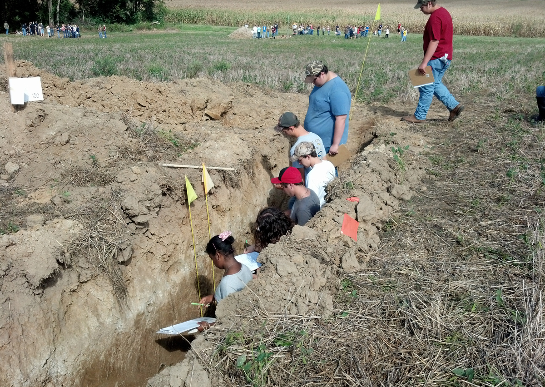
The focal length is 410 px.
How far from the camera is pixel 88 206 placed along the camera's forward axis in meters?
4.29

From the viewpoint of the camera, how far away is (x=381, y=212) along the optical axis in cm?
446

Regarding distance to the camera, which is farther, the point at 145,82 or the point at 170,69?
the point at 170,69

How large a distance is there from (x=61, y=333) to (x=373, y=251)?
2935 mm

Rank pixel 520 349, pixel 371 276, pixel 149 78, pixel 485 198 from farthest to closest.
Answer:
pixel 149 78 → pixel 485 198 → pixel 371 276 → pixel 520 349

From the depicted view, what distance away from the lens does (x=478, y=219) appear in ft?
14.2

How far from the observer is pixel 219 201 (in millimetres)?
5625

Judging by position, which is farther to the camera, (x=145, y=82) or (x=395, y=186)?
(x=145, y=82)

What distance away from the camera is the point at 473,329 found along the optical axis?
2.95m

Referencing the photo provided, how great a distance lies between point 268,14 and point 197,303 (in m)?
49.6

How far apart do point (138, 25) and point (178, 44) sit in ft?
56.5

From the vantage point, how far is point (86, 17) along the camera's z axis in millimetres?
37844

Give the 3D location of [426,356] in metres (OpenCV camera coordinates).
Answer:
(1.04, 1.11, 2.77)

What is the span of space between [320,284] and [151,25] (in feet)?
135

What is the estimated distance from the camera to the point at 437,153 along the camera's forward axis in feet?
20.8

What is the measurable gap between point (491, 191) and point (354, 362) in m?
3.19

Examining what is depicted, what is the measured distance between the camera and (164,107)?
7496 mm

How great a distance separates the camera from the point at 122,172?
4.87 meters

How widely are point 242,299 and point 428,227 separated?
7.11 feet

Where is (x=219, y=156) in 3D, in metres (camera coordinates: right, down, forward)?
(-0.78, -0.55, 5.99)

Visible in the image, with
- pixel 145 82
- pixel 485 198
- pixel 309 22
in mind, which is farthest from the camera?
pixel 309 22

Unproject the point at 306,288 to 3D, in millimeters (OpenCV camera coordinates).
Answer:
(281, 775, 3348)

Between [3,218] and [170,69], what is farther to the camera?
[170,69]
